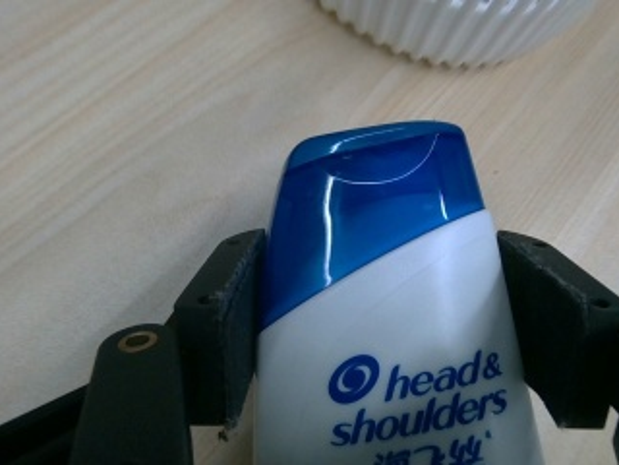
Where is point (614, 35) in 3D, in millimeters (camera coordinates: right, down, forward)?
(127, -82, 164)

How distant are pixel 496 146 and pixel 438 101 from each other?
0.087ft

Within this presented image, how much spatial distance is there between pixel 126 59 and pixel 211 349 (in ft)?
0.385

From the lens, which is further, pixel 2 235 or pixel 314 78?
pixel 314 78

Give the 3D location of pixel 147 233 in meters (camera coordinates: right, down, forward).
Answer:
(-0.048, 0.000, 0.130)

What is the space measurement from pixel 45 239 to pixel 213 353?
0.280 ft

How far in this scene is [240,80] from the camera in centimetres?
14.6

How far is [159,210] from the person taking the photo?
0.433ft

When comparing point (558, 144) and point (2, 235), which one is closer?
point (2, 235)

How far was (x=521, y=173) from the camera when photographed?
14.3cm

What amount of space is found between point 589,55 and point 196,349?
7.22 inches

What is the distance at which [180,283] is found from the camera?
12.6 centimetres

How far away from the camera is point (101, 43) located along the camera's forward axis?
14.7 cm

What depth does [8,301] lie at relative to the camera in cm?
12.2

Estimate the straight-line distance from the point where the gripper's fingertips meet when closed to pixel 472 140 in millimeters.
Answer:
66

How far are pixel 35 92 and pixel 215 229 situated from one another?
0.073m

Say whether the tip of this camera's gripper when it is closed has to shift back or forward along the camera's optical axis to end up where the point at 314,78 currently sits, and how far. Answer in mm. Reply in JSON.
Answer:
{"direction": "forward", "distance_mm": 36}

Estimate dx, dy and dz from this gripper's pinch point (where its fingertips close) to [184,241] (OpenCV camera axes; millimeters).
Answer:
(-56, -5, 17)

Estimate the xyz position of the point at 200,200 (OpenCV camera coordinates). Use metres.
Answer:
(-0.033, -0.010, 0.133)

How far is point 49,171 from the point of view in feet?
0.437

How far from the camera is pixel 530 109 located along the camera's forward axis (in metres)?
0.151

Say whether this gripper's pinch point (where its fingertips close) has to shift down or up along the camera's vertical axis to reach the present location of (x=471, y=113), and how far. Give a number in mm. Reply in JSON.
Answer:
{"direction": "up", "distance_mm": 51}

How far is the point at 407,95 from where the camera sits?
0.149 metres

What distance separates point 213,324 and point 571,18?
0.494 feet
